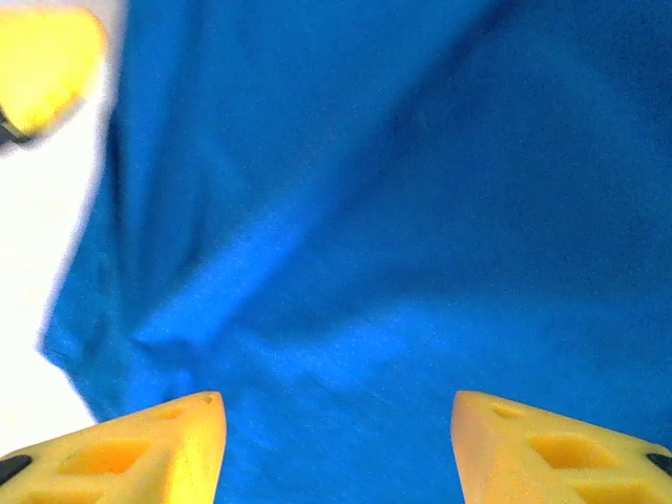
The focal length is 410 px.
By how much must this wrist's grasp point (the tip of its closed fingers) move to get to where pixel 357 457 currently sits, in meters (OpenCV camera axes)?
(0.009, 0.052, 0.086)

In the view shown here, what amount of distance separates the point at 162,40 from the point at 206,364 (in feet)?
0.597

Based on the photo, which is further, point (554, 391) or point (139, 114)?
point (139, 114)

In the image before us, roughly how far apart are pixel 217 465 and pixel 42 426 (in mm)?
358

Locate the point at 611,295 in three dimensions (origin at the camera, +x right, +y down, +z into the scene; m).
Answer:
(0.086, 0.012, 0.128)

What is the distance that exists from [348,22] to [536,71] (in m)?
0.083

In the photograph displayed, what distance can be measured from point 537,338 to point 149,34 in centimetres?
25.2

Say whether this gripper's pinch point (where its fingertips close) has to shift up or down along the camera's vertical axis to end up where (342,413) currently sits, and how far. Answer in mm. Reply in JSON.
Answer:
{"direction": "down", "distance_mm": 34}

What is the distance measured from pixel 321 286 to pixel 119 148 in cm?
16.9

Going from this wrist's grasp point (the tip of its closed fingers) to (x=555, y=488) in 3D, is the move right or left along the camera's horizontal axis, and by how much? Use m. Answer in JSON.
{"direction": "right", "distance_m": 0.030}

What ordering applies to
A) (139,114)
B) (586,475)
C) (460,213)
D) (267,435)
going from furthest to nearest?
(139,114), (267,435), (460,213), (586,475)

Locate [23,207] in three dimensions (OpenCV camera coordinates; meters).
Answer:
(-0.279, -0.044, 0.365)

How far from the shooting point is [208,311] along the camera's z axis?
218 mm

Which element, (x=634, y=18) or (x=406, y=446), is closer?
(x=634, y=18)

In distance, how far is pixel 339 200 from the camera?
0.178 metres

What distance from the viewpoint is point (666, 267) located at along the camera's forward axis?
12.0 centimetres

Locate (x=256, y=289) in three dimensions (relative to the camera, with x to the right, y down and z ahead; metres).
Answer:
(-0.039, 0.016, 0.203)

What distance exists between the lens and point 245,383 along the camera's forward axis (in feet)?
0.699

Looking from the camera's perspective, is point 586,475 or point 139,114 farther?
point 139,114

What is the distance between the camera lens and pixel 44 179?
34.2 cm

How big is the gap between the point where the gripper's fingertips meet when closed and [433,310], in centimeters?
7.6

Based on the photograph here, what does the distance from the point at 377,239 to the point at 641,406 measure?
10.2 cm

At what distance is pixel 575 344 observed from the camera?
0.132 m

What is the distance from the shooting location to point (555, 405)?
0.136 metres

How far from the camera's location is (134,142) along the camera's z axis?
9.69 inches

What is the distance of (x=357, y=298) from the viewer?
17.6 centimetres

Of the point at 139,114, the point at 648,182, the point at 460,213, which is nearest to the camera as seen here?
the point at 648,182
